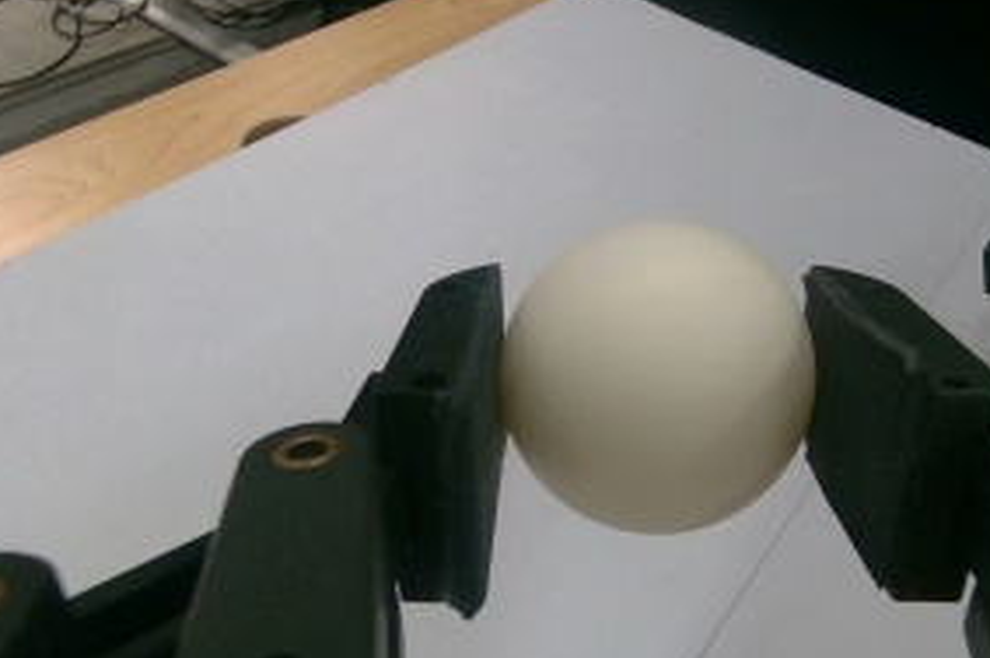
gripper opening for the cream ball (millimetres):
44
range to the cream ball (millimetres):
99
